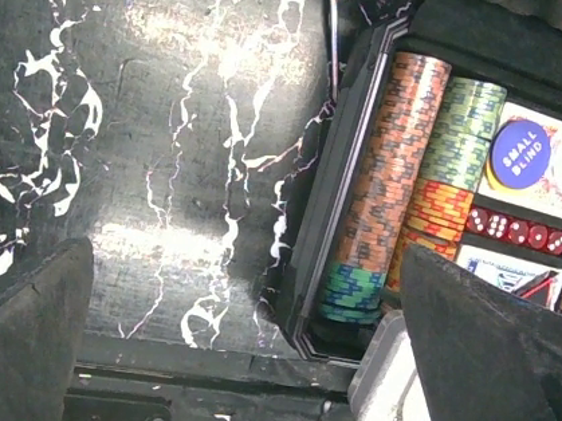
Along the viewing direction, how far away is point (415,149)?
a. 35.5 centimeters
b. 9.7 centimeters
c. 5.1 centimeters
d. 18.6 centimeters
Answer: a
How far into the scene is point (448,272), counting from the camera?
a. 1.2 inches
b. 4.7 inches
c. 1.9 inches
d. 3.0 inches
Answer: b
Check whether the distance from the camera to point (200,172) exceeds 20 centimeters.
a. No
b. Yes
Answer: b
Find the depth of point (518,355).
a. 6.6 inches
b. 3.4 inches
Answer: b
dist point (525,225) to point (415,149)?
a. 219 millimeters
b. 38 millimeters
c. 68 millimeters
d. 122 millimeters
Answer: d
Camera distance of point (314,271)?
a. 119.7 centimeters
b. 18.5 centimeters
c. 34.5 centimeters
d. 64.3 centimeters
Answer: c
